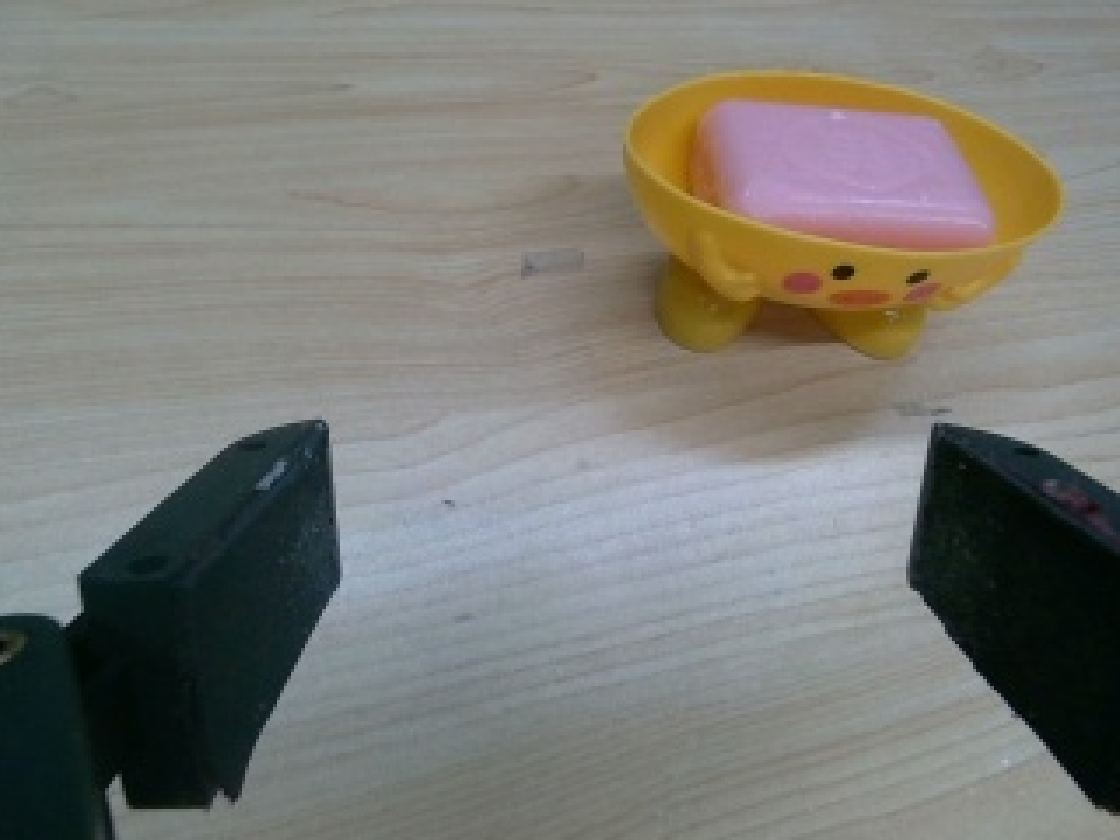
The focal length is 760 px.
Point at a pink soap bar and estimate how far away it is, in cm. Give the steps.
Location: (838, 173)
Endpoints: (693, 162), (979, 188)
Apparent size = sqrt((979 - 693)**2 + (188 - 162)**2) = 287 px
Physical size ~ 7.9 cm
Depth = focal length * physical size / apparent size = 760 * 7.9 / 287 = 20.9 cm
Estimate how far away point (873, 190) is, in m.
0.20
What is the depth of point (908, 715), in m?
0.18
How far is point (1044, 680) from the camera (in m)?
0.08
